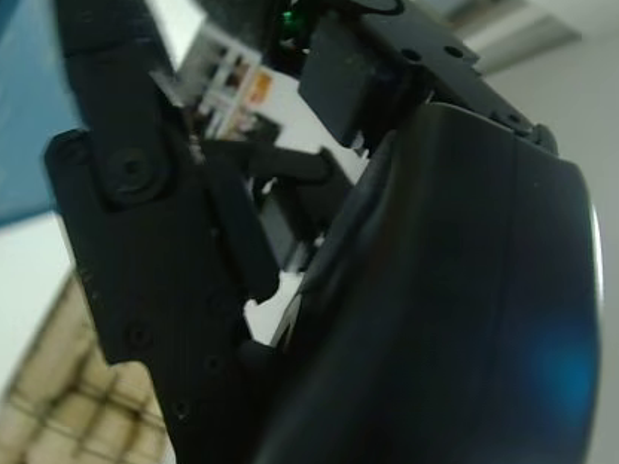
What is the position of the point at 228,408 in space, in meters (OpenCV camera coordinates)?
(-0.013, 0.028, 0.071)

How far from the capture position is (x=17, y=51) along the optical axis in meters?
0.206

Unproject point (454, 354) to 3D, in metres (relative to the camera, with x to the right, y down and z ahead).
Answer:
(0.018, 0.015, 0.058)

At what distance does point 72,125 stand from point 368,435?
345 millimetres

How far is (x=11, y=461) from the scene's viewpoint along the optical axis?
9.076 feet

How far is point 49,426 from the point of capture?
2.831 metres

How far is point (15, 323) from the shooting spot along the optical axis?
474 millimetres

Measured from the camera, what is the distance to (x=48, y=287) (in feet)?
1.733

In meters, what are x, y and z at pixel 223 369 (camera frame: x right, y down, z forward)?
(-0.014, 0.022, 0.071)

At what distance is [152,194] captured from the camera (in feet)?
0.234

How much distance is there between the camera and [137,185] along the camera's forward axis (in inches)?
2.78

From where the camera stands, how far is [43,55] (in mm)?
232

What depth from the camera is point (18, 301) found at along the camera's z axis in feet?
1.448
